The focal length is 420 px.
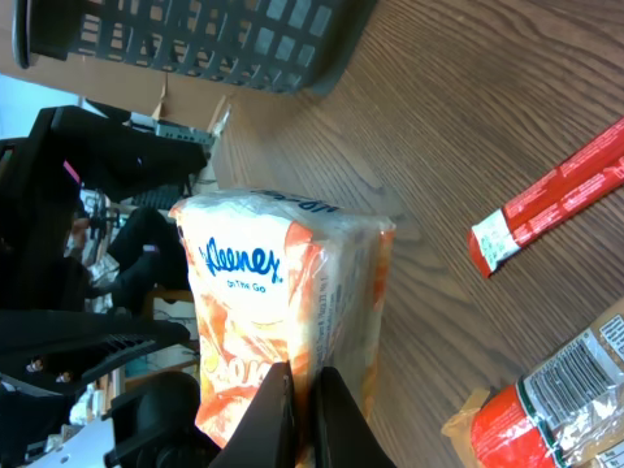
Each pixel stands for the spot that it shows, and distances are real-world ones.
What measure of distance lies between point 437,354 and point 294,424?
23.1cm

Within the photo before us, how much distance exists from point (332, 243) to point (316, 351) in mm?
22

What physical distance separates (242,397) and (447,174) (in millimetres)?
242

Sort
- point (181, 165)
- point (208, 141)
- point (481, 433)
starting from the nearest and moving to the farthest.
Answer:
point (481, 433) → point (181, 165) → point (208, 141)

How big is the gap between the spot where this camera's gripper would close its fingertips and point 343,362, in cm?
1.0

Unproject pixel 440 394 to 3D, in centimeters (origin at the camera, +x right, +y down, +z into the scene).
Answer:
(8.6, 10.8, 28.3)

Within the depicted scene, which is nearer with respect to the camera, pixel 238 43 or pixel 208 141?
pixel 238 43

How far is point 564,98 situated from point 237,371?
0.769ft

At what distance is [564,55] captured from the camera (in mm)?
239

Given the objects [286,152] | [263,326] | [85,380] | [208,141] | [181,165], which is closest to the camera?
[263,326]

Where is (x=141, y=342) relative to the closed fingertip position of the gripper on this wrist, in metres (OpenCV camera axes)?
(-0.076, 0.015, 0.094)

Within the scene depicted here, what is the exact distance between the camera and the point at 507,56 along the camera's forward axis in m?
0.271

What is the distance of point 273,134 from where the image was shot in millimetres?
577

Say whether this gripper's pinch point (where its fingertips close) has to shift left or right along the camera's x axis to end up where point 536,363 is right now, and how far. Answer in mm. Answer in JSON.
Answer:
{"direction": "right", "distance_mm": 124}

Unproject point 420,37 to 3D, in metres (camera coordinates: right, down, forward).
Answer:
(0.089, -0.162, 0.346)

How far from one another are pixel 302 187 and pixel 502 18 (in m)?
0.267

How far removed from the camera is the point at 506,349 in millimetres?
247

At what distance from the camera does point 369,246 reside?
9.8cm

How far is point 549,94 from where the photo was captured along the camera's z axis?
24.4 cm

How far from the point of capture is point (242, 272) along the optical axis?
0.097 metres

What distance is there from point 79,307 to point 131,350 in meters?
0.058

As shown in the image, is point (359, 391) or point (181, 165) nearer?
point (359, 391)

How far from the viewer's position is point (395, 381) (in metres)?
0.320

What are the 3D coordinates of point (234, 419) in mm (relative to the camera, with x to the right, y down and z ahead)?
(-20, 48, 109)

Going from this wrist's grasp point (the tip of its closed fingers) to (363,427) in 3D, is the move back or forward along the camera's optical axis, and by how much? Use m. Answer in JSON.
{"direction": "back", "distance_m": 0.030}

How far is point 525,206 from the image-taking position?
23.8 centimetres
